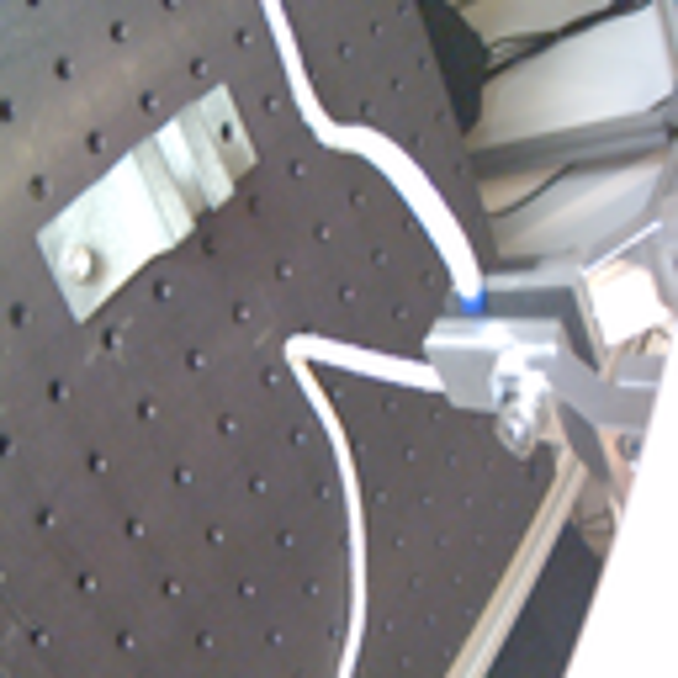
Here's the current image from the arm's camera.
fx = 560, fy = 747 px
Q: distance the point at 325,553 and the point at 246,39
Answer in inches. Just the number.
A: 7.1
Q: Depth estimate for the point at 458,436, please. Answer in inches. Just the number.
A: 12.4
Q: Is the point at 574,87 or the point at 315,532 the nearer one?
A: point at 315,532
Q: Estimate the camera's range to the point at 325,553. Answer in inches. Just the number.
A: 10.3
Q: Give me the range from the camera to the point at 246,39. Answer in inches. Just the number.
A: 9.0
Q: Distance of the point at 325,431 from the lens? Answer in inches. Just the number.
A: 10.2
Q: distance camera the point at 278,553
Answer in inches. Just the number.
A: 9.7
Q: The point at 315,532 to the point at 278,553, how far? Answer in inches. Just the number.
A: 0.8
